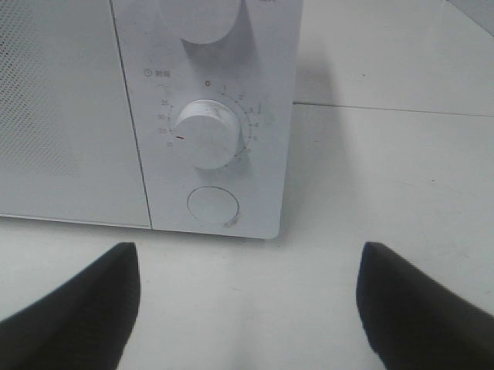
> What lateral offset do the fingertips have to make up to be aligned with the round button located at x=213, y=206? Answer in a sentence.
With respect to the gripper tips, the lateral displacement of the round button located at x=213, y=206 is 2.0 cm left.
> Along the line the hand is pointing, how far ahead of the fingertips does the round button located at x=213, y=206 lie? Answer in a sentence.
The approach depth from the fingertips to the round button located at x=213, y=206 is about 13.7 cm.
